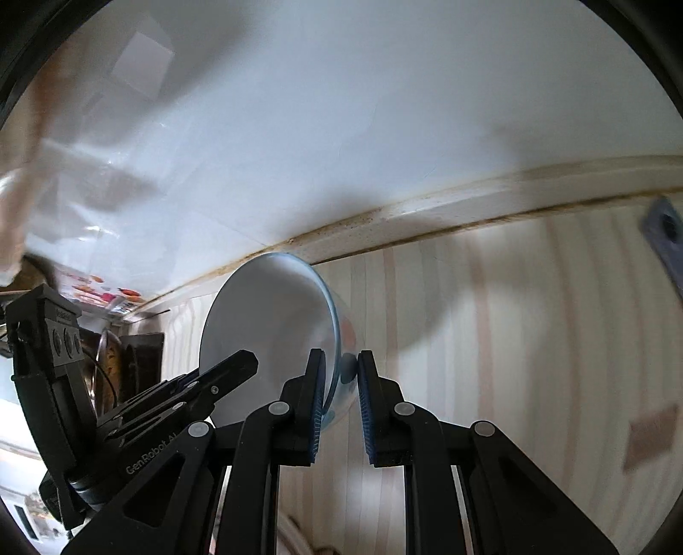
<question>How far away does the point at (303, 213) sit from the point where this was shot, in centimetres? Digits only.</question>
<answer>26.2</answer>
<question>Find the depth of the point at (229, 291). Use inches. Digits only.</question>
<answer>7.1</answer>
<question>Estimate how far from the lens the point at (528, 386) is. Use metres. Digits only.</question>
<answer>0.161</answer>
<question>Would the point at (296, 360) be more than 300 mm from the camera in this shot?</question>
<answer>No.</answer>
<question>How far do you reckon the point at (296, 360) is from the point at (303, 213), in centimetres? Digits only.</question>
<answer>14.8</answer>
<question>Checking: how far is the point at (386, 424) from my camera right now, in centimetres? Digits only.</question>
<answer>7.3</answer>
